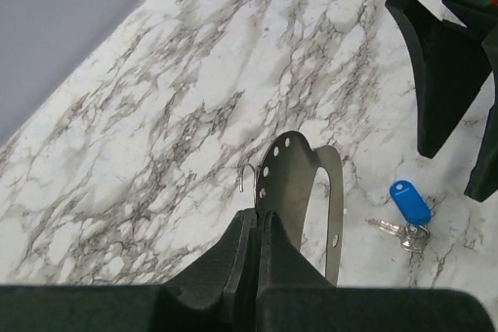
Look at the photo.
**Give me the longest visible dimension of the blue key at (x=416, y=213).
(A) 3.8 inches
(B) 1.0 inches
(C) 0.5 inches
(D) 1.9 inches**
D

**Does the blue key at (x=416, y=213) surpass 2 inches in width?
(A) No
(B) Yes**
A

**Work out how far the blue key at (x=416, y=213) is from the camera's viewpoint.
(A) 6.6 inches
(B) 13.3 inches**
B

